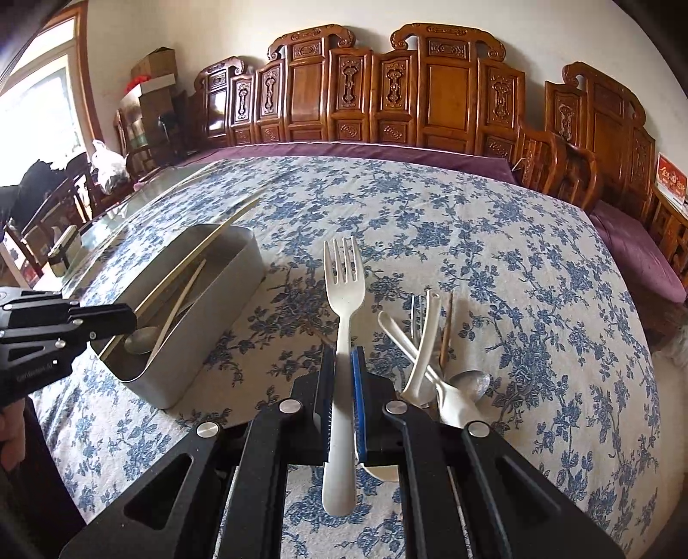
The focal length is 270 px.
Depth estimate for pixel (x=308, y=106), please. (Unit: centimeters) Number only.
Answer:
112.2
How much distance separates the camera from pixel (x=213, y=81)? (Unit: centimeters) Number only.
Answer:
120.3
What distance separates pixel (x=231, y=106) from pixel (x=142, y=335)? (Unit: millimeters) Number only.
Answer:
1678
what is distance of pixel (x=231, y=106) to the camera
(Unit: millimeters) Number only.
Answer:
1270
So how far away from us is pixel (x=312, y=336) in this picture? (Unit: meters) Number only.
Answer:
0.236
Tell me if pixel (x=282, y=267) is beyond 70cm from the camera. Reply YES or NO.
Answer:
NO
